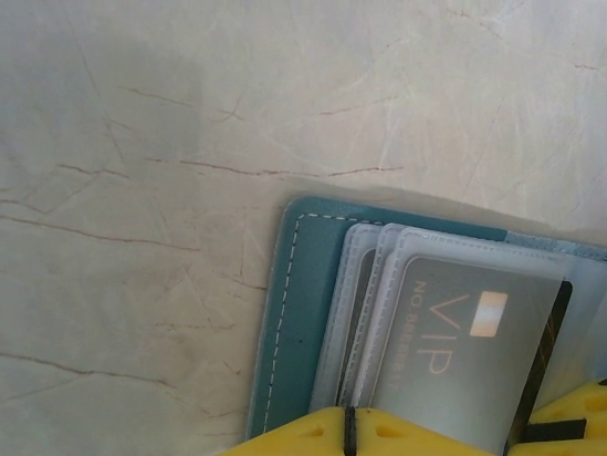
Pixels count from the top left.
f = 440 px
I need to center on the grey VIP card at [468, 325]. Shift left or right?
right

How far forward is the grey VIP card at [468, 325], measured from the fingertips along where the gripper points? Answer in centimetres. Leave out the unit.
1.9

